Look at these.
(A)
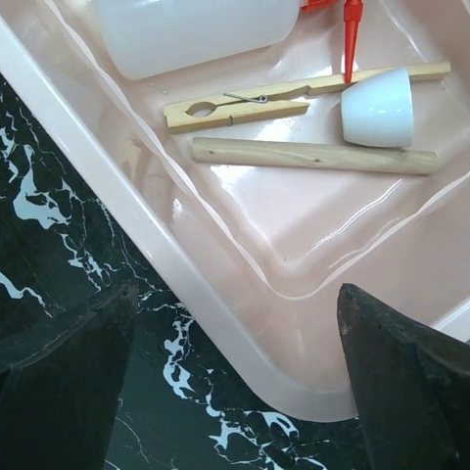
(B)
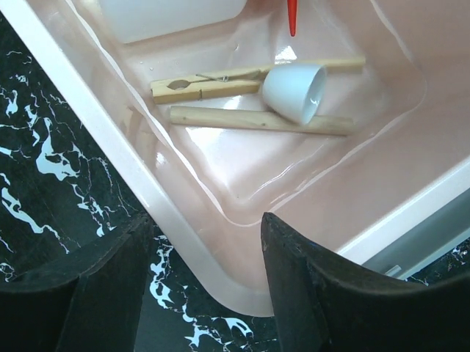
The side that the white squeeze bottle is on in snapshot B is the left.
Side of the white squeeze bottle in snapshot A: left.
